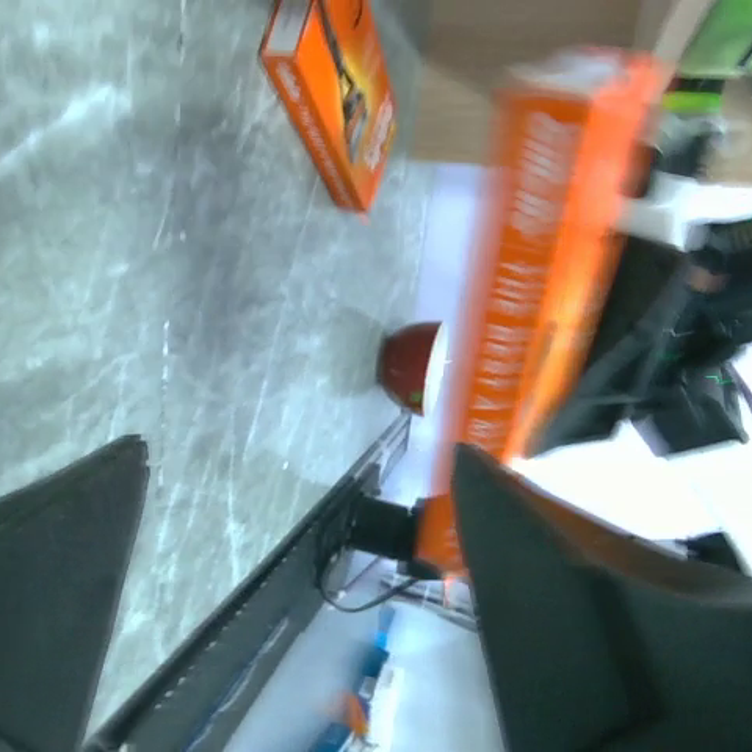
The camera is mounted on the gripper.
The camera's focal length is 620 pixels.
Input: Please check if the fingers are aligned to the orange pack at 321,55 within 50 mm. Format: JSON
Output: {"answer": true}
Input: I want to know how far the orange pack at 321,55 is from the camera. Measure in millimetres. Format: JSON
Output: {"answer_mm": 357}
